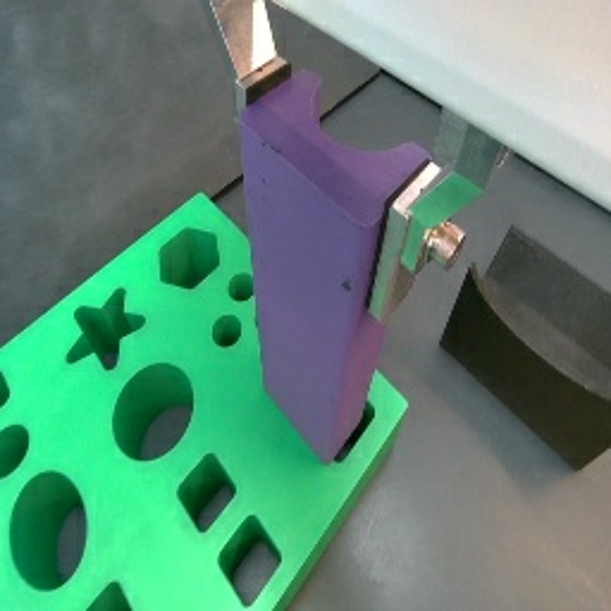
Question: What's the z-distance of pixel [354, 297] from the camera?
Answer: 12.6 cm

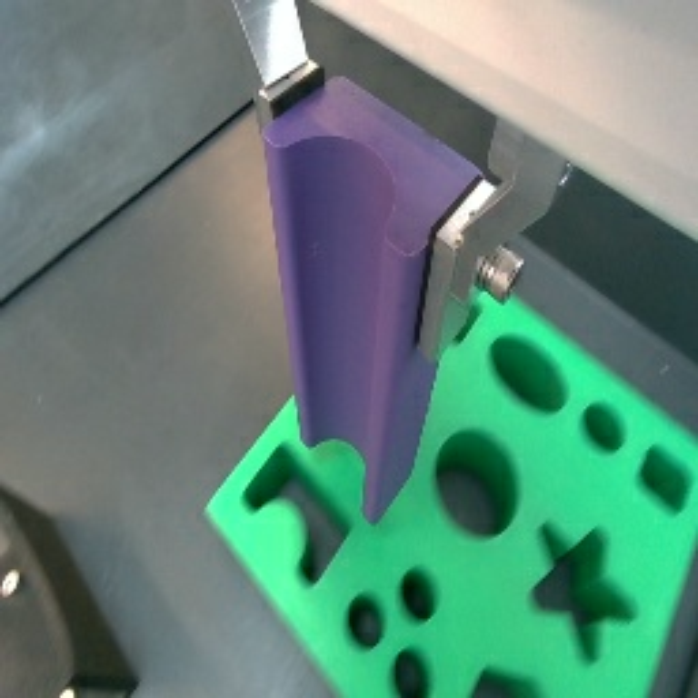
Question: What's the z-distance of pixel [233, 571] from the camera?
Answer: 28.7 cm

